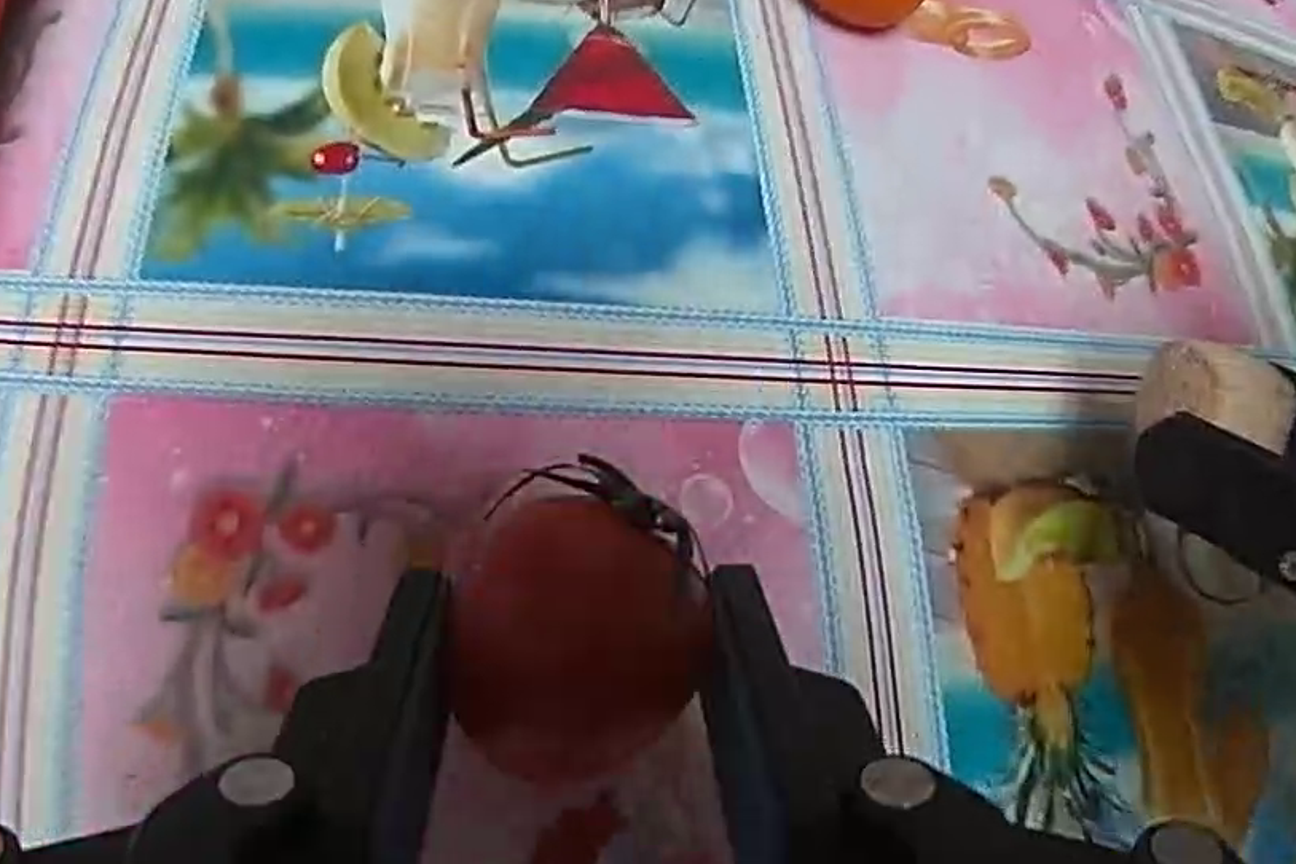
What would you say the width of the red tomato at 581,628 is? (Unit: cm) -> Roughly 2.9 cm.
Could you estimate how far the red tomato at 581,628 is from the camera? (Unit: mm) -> It's roughly 99 mm from the lens.
